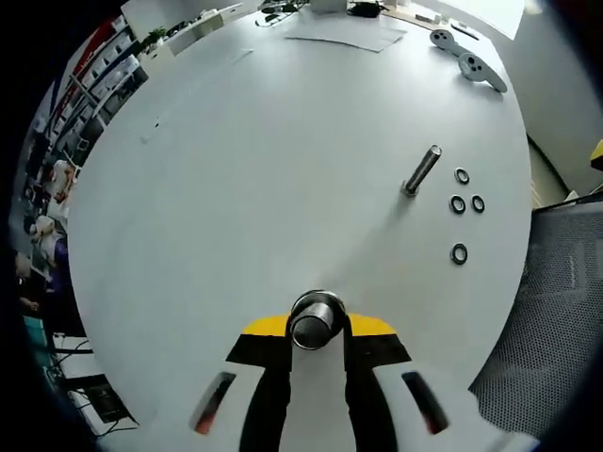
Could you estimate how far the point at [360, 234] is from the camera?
~6.3 inches
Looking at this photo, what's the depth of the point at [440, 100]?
~7.8 inches
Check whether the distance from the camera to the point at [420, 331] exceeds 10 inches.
nope
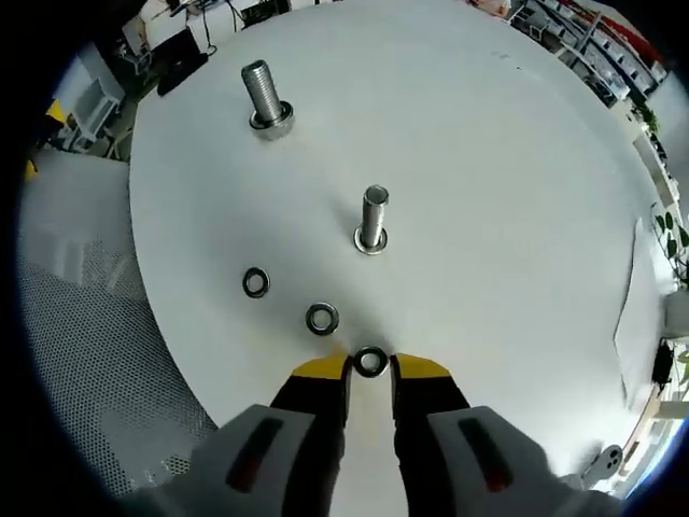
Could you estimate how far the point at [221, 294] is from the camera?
~5.1 inches
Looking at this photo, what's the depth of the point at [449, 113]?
~6.7 inches
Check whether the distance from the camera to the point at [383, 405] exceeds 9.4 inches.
nope
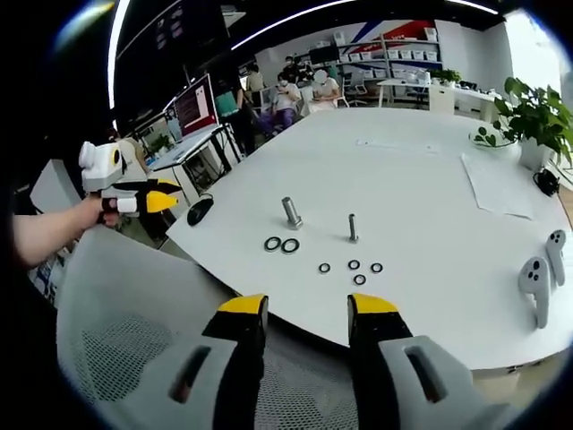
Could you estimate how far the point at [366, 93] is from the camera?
~162.2 inches
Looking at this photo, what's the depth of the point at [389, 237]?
~11.9 inches
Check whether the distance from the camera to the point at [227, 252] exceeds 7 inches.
yep
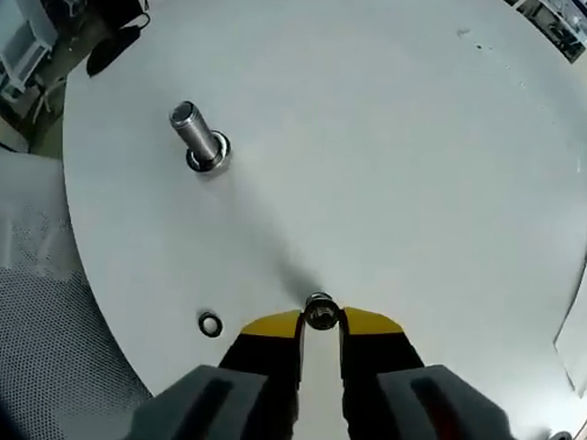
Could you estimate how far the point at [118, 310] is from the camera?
~6.6 inches
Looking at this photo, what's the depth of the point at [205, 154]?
~6.5 inches
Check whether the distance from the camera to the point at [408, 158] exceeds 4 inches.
yep
